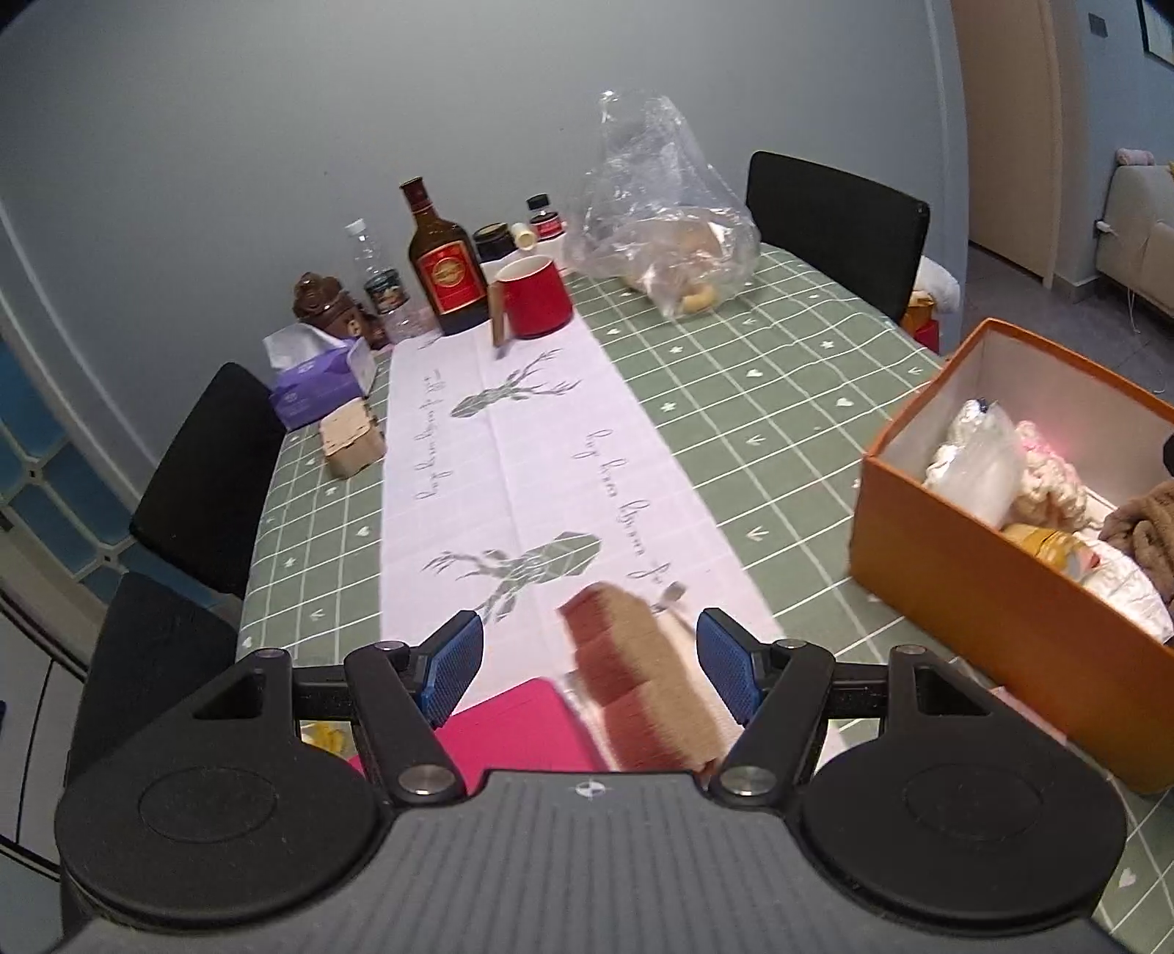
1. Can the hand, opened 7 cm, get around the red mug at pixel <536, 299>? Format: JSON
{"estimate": false}
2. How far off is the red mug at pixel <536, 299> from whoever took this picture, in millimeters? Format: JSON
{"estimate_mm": 694}
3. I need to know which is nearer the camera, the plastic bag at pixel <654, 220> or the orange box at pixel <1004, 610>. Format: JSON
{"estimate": "orange box"}
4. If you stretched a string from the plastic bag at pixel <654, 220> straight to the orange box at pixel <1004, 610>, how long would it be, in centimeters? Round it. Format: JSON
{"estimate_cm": 56}
